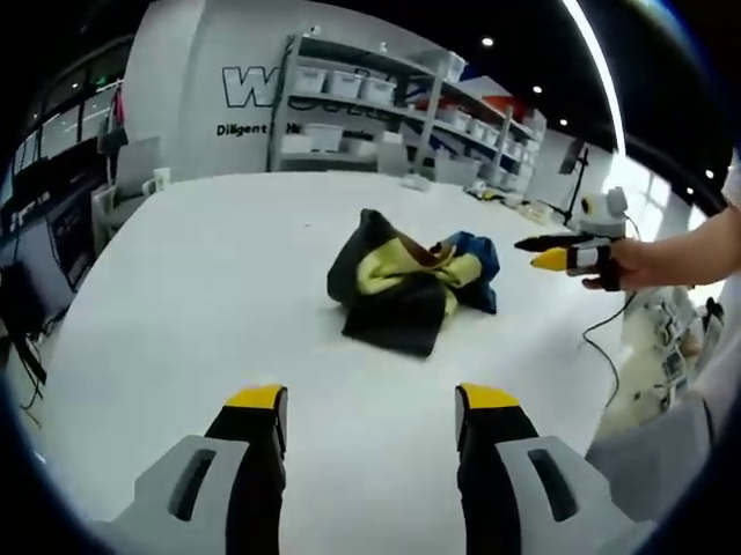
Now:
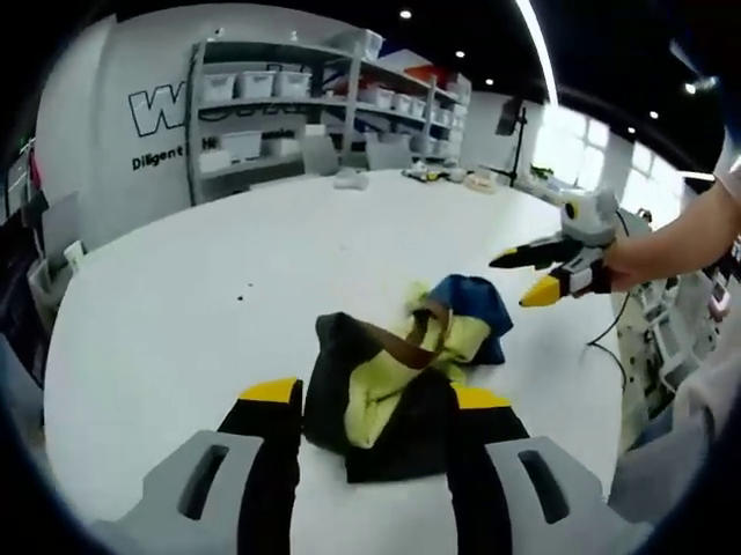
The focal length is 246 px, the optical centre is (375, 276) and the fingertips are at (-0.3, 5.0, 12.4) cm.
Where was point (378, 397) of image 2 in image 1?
[385, 273]
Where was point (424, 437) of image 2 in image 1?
[412, 323]
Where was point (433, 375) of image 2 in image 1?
[430, 278]
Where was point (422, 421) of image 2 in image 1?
[413, 304]
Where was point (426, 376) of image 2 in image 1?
[425, 277]
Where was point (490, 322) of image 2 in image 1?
[482, 260]
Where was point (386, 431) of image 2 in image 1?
[386, 294]
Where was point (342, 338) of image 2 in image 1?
[373, 222]
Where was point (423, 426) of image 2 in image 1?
[415, 309]
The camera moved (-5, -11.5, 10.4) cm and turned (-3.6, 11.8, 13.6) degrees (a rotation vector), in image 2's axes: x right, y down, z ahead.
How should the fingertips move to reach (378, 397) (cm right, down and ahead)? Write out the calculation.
In image 1: (385, 273)
Lens distortion: too large to triangulate
Estimated depth ≈ 18.1 cm
Right of the camera ≈ 0.2 cm
Down from the camera ≈ 9.7 cm
Offset = (right, down, depth) - fingertips = (0.2, 9.7, 18.1) - (-0.3, 5.0, 12.4) = (0.5, 4.7, 5.7) cm
Would the fingertips close on that exact spot? no
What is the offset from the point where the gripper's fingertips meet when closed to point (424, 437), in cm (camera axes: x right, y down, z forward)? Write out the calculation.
In image 1: (412, 323)
Lens distortion: too large to triangulate
Estimated depth ≈ 18.7 cm
Right of the camera ≈ 4.5 cm
Down from the camera ≈ 14.7 cm
Offset = (right, down, depth) - fingertips = (4.5, 14.7, 18.7) - (-0.3, 5.0, 12.4) = (4.8, 9.7, 6.3) cm
Would the fingertips close on that exact spot? no
